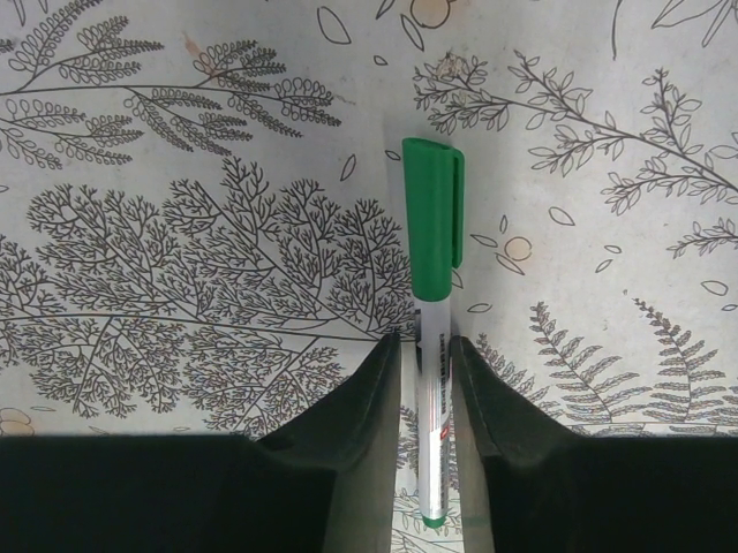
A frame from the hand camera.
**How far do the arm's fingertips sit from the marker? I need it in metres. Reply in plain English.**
Distance from the claw tips to the marker is estimated at 0.058m.

